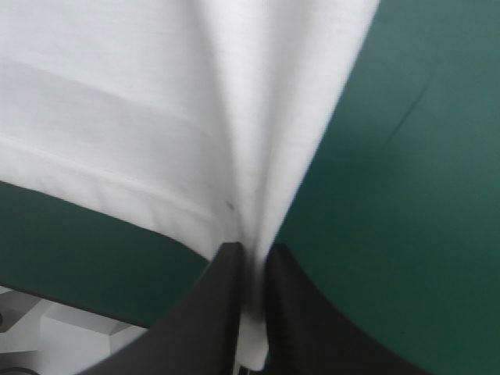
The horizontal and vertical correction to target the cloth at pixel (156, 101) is 4.0 centimetres to the left and 4.3 centimetres up.
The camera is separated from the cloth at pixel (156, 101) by 15.9 centimetres.
